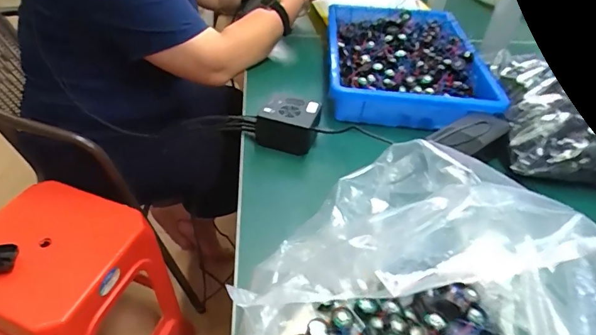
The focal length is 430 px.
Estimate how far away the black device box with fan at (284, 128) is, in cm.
61.9
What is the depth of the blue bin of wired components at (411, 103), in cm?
76.6
